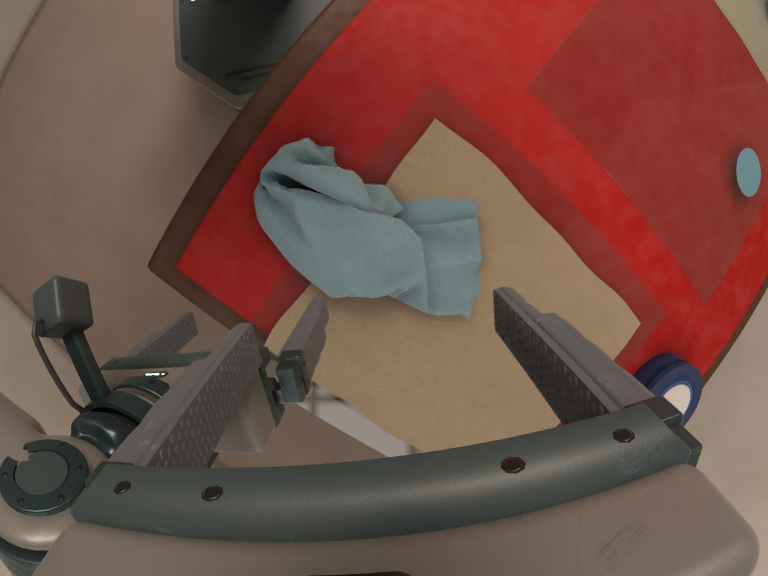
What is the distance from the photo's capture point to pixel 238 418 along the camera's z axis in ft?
0.635

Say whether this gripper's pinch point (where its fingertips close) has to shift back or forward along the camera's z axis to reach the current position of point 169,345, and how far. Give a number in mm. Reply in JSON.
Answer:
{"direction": "forward", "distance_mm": 113}

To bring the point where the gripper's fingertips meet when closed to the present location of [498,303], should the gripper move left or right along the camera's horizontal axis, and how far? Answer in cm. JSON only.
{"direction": "right", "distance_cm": 6.3}

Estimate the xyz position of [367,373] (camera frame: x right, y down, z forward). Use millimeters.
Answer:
(-26, 135, 623)

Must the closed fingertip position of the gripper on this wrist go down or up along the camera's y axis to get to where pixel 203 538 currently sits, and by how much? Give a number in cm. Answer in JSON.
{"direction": "down", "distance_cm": 2.5}

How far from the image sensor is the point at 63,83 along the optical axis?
1.047 meters

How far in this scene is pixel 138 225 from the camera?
1.229m

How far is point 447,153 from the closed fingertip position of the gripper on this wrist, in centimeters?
40.4

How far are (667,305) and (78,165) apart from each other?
6.023ft

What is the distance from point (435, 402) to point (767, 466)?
43.99 inches

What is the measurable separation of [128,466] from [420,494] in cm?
6.8

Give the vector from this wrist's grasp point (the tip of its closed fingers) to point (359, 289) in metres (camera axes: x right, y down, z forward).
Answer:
(-0.028, -0.019, 0.327)

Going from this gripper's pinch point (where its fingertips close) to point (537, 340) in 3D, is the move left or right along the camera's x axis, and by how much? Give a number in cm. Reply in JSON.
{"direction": "right", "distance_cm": 6.3}

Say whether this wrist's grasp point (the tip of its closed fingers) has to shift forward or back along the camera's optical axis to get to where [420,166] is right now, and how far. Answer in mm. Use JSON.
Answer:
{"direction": "forward", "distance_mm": 335}

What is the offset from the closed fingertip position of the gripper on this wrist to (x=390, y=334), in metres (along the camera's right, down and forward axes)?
(0.015, 0.050, 0.400)

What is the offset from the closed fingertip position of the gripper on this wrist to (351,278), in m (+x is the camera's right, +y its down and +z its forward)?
(-0.038, -0.033, 0.321)

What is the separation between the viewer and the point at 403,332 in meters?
0.607

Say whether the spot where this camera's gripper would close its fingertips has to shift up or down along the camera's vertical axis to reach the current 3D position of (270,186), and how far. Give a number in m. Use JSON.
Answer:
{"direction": "up", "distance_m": 0.153}

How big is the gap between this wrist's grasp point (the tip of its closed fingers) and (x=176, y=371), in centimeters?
11.9

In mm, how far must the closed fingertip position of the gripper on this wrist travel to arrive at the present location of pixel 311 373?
78
